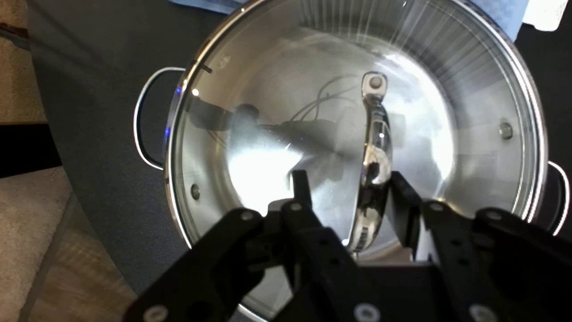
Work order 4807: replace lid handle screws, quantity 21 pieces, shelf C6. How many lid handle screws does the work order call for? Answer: The work order calls for 21 pieces.
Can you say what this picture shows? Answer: It shows a metal pot with a glass lid on a dark table, seen from above with black gripper fingers reaching towards the lid's handle.
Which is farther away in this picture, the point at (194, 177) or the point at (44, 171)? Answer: point at (44, 171)
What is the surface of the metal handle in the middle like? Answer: Shiny and reflective
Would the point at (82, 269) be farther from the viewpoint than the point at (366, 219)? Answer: yes
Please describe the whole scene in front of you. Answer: A large shiny metal pot covered by a clear, metal-rimmed lid sits on a dark surface with a curved edge. Your black gripper is at the bottom of the view, close to the arched metal handle on the lid. Something light blue and a white object are partly visible at the top, and a brownish floor shows on the left.
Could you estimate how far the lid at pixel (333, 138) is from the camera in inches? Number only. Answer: 12.8
